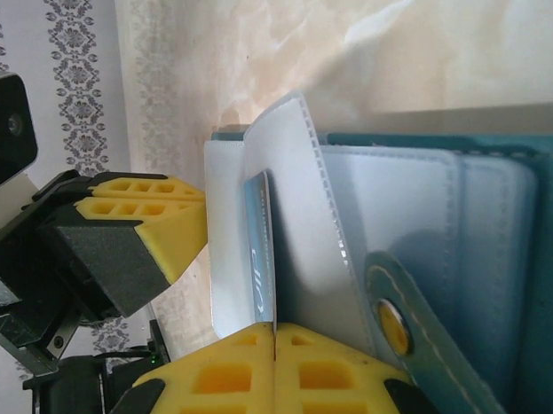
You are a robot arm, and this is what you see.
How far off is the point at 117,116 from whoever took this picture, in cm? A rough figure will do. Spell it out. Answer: Sixty-four centimetres
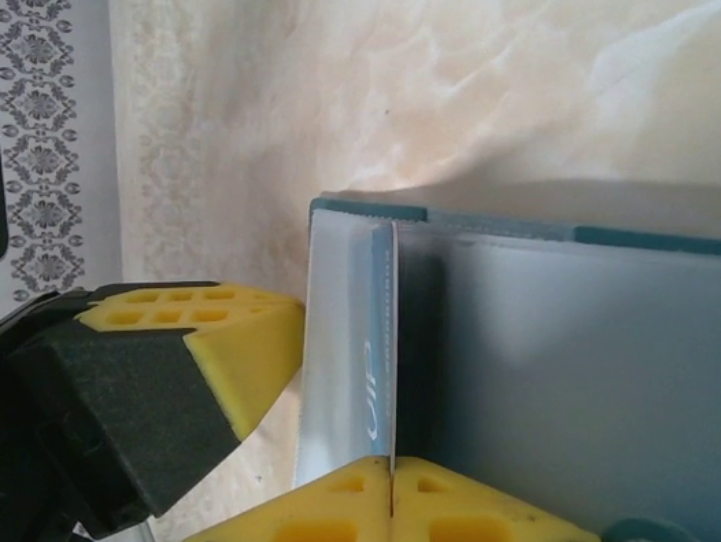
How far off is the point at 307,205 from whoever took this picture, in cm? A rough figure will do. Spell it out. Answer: Eighteen centimetres
